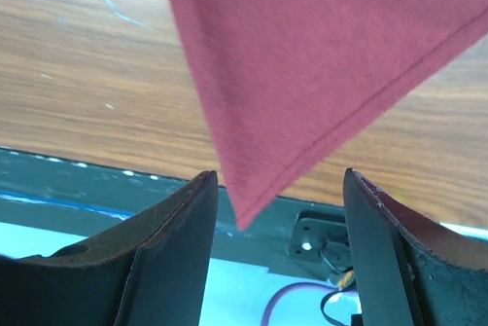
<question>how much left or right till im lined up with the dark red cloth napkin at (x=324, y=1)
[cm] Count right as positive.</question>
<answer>2.6</answer>
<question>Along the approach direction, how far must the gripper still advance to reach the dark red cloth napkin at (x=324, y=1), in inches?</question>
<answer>4.9</answer>
